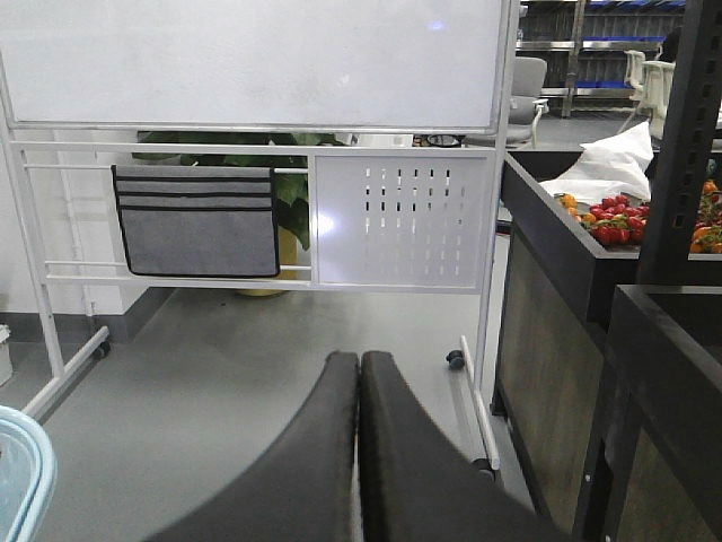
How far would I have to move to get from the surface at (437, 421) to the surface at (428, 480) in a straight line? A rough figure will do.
1.6 meters
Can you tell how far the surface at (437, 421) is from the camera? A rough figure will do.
1.6 meters
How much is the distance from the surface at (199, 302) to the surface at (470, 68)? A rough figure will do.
1.5 meters
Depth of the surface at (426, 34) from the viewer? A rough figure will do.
1.2 meters
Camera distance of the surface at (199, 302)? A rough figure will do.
2.3 meters
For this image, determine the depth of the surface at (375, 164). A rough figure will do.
1.3 meters
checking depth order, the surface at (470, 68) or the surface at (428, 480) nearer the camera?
the surface at (428, 480)
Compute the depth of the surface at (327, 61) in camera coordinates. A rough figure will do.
1.3 meters
